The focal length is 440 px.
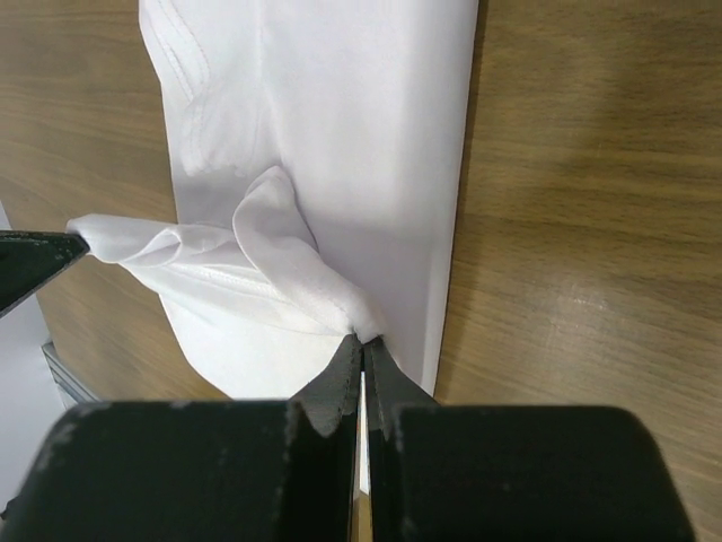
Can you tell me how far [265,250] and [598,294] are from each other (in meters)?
0.129

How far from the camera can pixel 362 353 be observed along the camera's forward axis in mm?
136

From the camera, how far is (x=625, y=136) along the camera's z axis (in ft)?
0.430

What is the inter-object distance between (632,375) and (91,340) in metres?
0.644

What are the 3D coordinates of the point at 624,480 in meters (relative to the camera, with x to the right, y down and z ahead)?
(0.019, 0.016, 0.033)

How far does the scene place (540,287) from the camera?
0.549 ft

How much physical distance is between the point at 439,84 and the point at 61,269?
0.233m

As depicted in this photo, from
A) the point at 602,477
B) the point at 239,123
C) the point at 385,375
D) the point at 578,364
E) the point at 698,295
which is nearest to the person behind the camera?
the point at 602,477

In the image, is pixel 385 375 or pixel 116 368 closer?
pixel 385 375

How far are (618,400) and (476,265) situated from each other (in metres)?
0.073

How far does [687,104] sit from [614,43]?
1.04 inches

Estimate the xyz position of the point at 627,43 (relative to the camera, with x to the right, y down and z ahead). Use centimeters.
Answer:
(7.3, -6.5, 12.2)

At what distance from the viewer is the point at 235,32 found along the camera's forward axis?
202 millimetres

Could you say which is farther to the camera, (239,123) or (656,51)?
(239,123)

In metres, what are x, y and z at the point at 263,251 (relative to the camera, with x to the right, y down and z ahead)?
(-0.043, -0.009, 0.186)

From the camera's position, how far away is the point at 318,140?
0.195 metres

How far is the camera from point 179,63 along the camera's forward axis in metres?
0.236

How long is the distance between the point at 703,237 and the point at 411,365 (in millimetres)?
130

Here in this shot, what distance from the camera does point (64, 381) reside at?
723mm

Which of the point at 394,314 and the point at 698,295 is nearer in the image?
the point at 698,295

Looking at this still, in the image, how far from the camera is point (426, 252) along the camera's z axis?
0.617 feet

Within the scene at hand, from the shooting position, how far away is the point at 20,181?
542mm

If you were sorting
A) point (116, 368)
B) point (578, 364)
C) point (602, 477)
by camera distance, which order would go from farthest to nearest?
1. point (116, 368)
2. point (578, 364)
3. point (602, 477)
